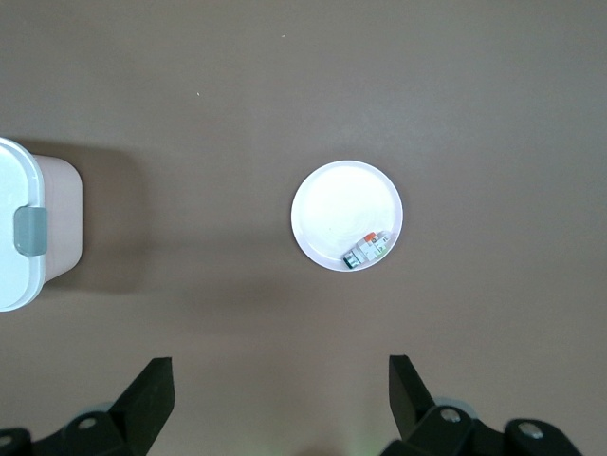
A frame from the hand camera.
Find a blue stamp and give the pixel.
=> Blue stamp not visible
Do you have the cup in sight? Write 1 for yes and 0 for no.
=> 0
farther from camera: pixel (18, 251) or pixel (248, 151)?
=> pixel (248, 151)
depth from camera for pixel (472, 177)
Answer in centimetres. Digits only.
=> 61.0
